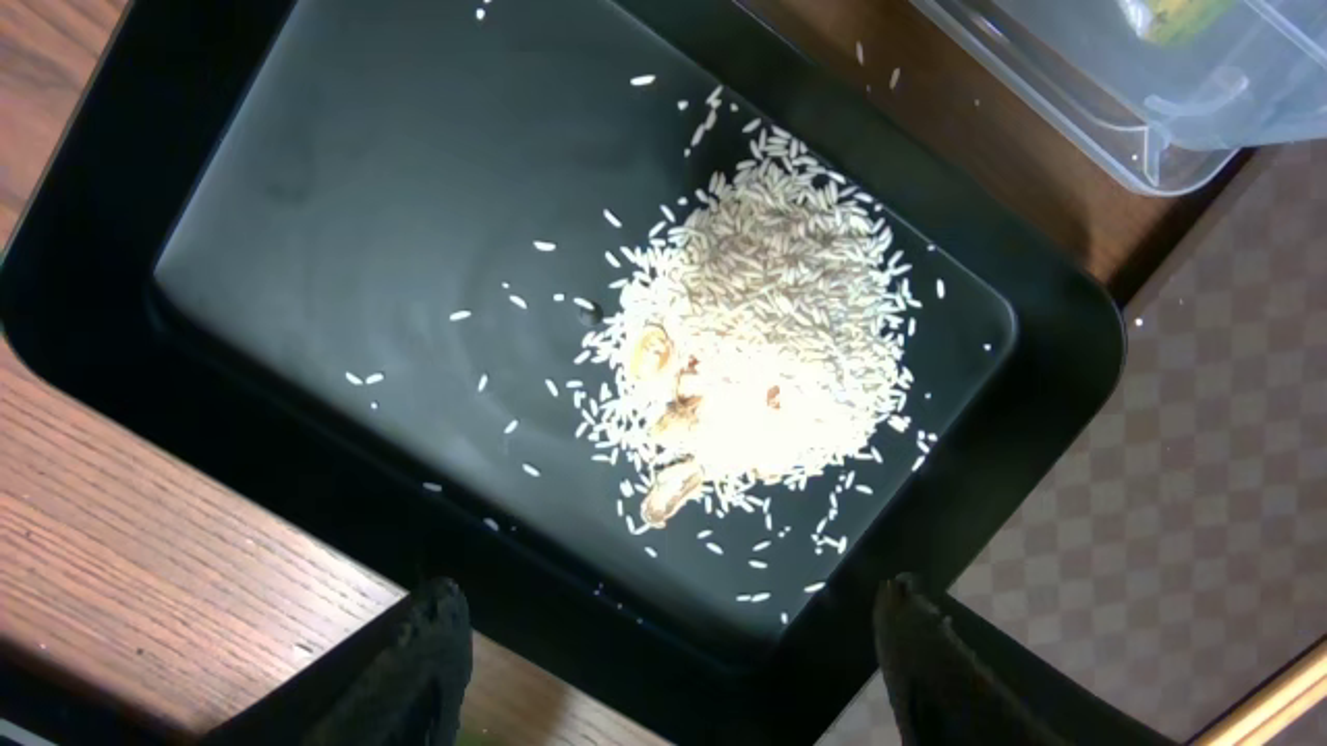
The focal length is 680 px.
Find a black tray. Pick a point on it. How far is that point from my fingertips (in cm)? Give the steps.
Where the fingertips would meet: pixel (662, 612), depth ≈ 9.5 cm
Black tray: pixel (355, 187), depth ≈ 21.0 cm
Forward = object depth - fingertip depth = 21.0 - 9.5 = 11.5 cm
Right of the fingertips ≈ -9.7 cm
Down from the fingertips ≈ -9.2 cm
Straight-line distance = √(forward² + right² + down²) = √(11.5² + (-9.7)² + (-9.2)²) = 17.6 cm
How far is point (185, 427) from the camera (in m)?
0.199
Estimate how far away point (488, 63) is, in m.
0.203
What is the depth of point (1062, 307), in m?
0.202
